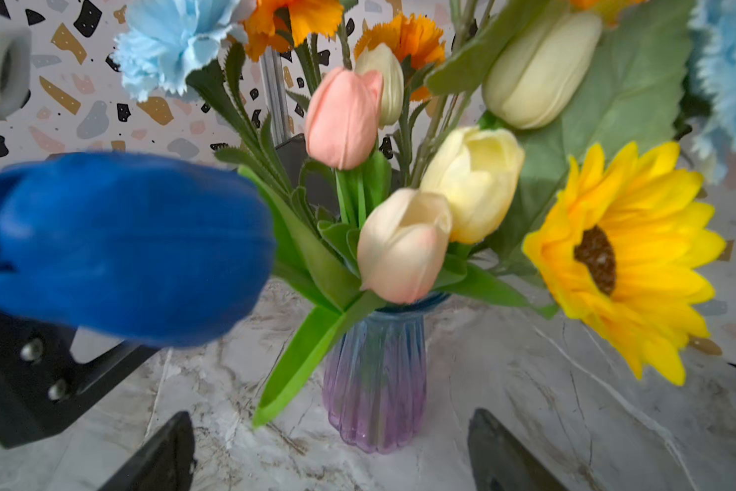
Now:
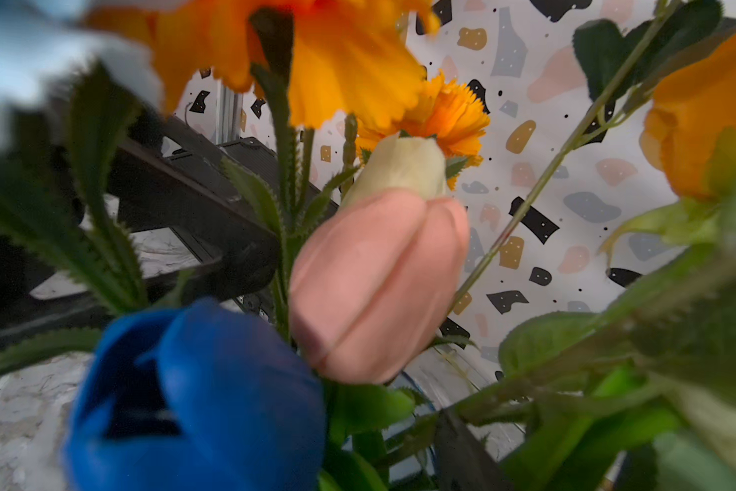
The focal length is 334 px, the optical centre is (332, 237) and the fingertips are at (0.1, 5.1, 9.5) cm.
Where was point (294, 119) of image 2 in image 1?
[296, 43]
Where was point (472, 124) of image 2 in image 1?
[430, 38]
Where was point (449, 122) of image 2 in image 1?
[416, 42]
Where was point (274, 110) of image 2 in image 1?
[292, 47]
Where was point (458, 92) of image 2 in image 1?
[417, 21]
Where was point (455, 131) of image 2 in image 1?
[421, 46]
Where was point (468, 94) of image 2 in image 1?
[425, 21]
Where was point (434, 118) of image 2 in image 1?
[404, 42]
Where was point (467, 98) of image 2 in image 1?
[425, 23]
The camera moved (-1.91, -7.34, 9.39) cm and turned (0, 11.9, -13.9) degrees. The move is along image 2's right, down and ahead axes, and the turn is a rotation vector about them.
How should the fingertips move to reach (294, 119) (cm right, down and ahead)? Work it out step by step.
In image 1: (296, 43)
Lens distortion: small, but non-square pixels can throw off triangulation
Depth by eye: about 7.6 cm
Right of the camera: about -0.9 cm
Down from the camera: about -2.5 cm
From the fingertips = (right, down, depth) - fingertips = (-0.9, -2.5, 7.6) - (0.1, 5.1, 9.5) = (-1.0, -7.6, -1.9) cm
Between the fingers? no
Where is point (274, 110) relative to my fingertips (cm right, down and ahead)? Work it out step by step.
In image 1: (292, 47)
Lens distortion: small, but non-square pixels can throw off triangulation
Depth by eye: about 8.0 cm
Right of the camera: about -1.4 cm
Down from the camera: about -2.8 cm
From the fingertips = (right, down, depth) - fingertips = (-1.4, -2.8, 8.0) - (0.1, 5.1, 9.5) = (-1.5, -7.9, -1.5) cm
Between the fingers? no
